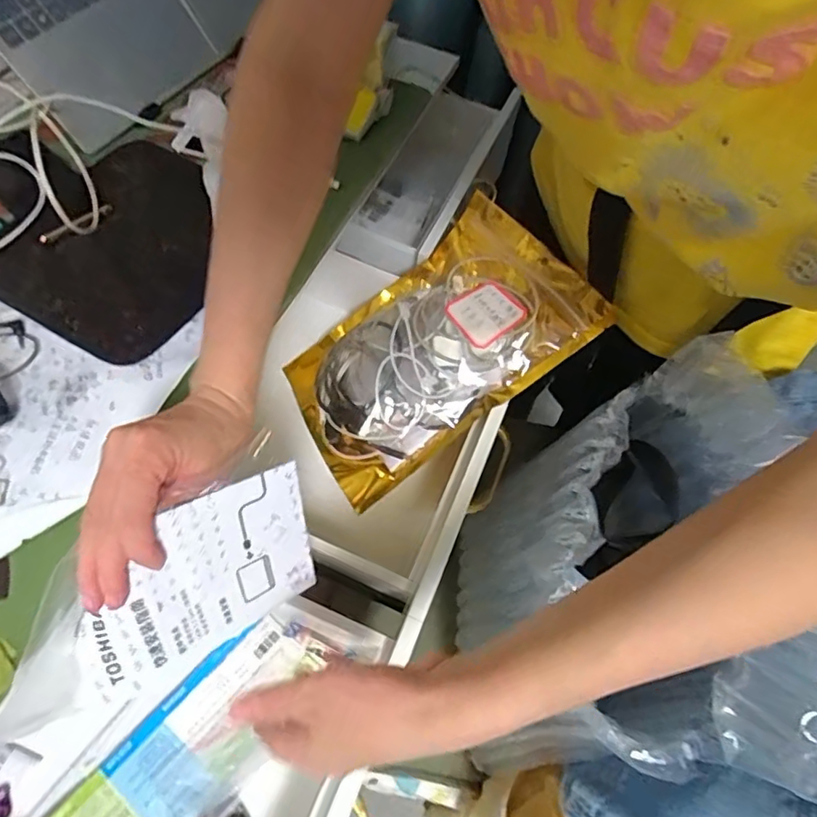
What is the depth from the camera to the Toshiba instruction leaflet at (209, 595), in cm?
34.2
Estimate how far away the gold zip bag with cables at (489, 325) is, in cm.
54.9
